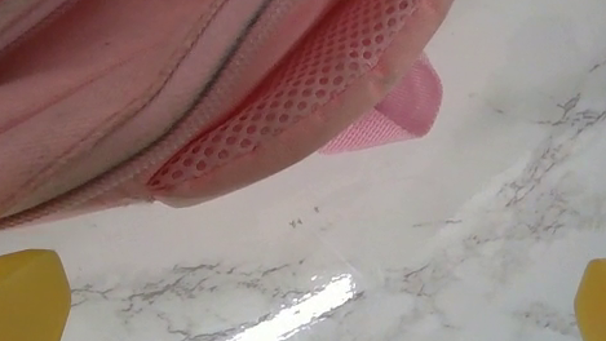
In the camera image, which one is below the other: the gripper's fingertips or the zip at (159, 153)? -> the gripper's fingertips
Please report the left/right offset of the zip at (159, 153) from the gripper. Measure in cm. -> left: 3.3 cm
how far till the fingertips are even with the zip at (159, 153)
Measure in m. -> 0.016 m
